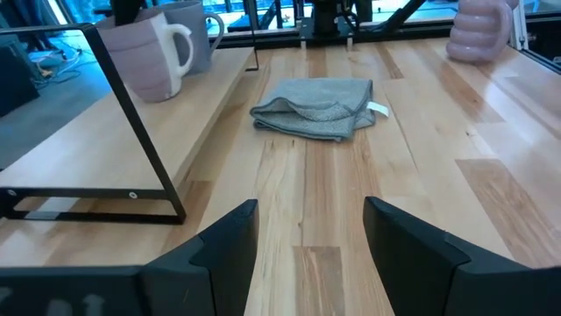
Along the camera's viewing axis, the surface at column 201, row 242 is 7.0 cm out.
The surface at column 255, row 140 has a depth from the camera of 38.0 cm.
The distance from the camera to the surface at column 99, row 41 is 17.3 cm.
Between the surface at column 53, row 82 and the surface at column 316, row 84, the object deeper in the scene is the surface at column 53, row 82.
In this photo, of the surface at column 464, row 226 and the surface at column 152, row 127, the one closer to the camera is the surface at column 464, row 226.
